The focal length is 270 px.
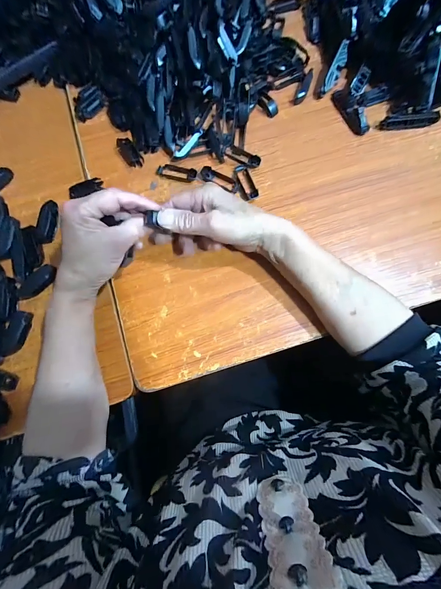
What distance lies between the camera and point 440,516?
0.171 metres

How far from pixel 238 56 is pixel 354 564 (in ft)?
1.791

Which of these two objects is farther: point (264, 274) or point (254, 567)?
point (264, 274)

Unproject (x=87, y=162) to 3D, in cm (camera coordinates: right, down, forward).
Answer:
(-19.2, -19.1, 39.0)

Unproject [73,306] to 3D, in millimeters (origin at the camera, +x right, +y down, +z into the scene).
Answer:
(-151, 12, 277)

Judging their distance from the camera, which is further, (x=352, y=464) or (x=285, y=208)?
(x=285, y=208)

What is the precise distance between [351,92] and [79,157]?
408 millimetres

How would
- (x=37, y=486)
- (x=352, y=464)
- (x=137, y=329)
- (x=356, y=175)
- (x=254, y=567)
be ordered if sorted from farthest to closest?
1. (x=356, y=175)
2. (x=137, y=329)
3. (x=37, y=486)
4. (x=352, y=464)
5. (x=254, y=567)

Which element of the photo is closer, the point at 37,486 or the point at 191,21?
the point at 37,486

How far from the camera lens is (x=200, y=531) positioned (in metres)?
0.202

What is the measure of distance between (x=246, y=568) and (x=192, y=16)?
0.593 metres

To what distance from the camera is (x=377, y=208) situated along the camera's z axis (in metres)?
0.368

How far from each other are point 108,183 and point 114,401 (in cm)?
29.1

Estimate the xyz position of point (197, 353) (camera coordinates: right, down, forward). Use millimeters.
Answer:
(-28, 72, 328)

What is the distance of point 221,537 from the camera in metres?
0.203

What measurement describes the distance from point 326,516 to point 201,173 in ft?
1.269

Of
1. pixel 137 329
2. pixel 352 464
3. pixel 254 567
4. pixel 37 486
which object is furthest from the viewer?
pixel 137 329

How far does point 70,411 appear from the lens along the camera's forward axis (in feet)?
0.889

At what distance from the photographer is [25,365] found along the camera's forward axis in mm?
335

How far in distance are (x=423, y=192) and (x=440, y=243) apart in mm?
76

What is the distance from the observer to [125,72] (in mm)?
391

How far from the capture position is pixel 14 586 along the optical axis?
186 mm

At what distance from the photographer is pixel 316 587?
149 millimetres
